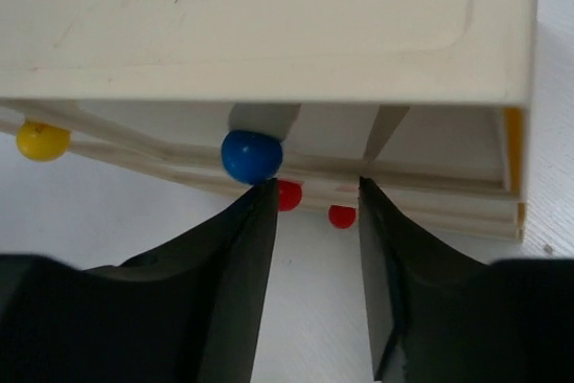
Query: If the blue knob at (252, 155) is dragged toward the yellow knob at (42, 139), which side of the blue knob at (252, 155) trails, left or right?
Result: Right
Query: Stitching this image onto the right end of a panorama, would the yellow knob at (42, 139) sit nearer the stitch line than the far edge?
Result: Yes
